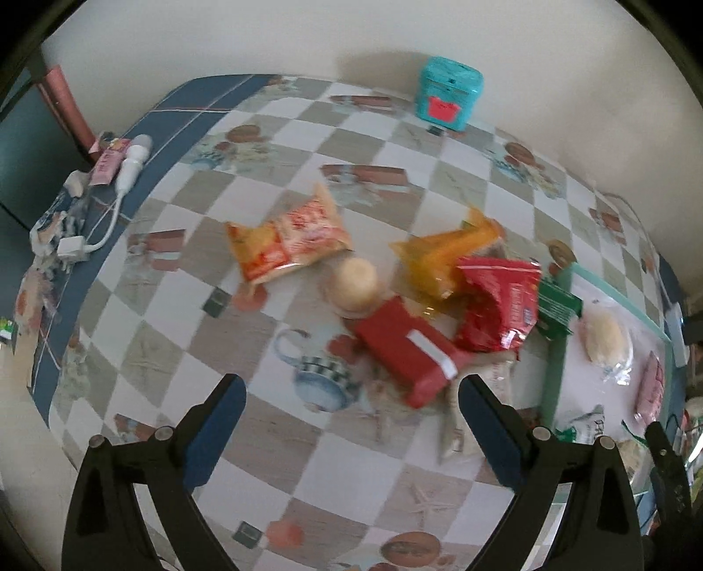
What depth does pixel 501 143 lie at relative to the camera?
30.0 centimetres

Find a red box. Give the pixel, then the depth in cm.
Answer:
[408,352], 17.2 cm

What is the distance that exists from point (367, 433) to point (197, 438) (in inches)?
5.63

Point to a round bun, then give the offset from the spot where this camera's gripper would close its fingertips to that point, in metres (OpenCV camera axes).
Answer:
(356, 281), offset (0.004, -0.049, 0.056)

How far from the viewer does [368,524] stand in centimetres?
15.6

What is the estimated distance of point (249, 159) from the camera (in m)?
0.270

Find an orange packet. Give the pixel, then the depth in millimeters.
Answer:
(290, 240), 197 millimeters

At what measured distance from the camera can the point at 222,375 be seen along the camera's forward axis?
0.632 feet

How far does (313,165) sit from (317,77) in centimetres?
25.1

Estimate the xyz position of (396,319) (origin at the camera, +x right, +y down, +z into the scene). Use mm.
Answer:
(32, 12, 186)

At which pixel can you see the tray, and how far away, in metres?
(553, 374), 0.184 metres

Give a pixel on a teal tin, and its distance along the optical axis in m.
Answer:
(448, 92), 0.244 m

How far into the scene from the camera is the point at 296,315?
21.1 centimetres

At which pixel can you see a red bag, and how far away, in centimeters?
(501,303), 16.7 centimeters

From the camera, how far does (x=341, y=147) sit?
0.911 feet

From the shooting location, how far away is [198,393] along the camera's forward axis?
7.33 inches

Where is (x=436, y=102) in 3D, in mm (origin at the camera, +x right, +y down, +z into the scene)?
(112, -260, 267)

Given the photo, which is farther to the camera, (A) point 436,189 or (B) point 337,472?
(A) point 436,189

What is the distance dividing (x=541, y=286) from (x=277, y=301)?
226 mm

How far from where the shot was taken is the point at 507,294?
0.545ft

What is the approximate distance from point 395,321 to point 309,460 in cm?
12.1

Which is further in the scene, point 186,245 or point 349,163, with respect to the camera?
point 349,163

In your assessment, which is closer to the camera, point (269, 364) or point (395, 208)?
point (269, 364)
